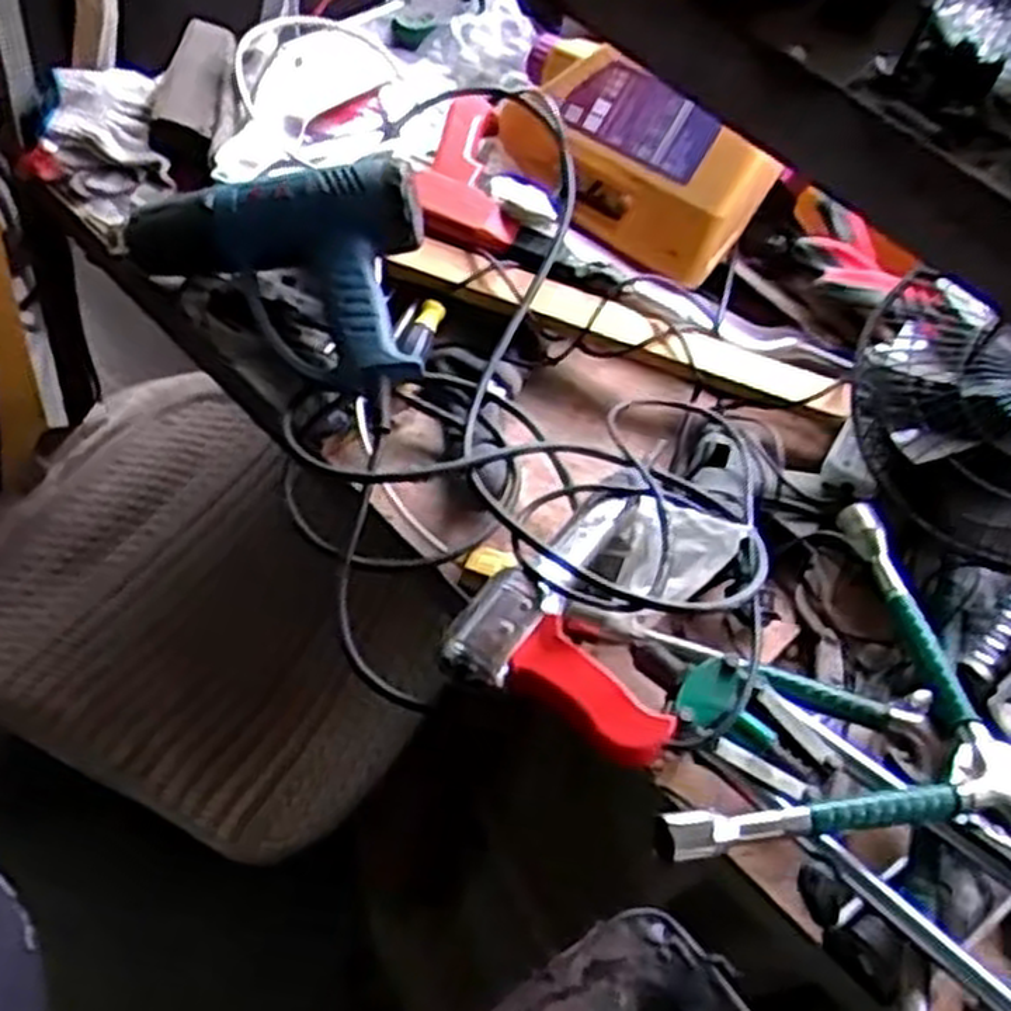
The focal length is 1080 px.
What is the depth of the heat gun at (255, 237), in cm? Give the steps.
Opposite edges: (123, 239), (422, 239)
True span ≈ 22.8 cm
Apparent span = 422 - 123 = 299 px
Distance = focal length × true span / apparent span = 1080 × 22.8 / 299 = 82.4 cm
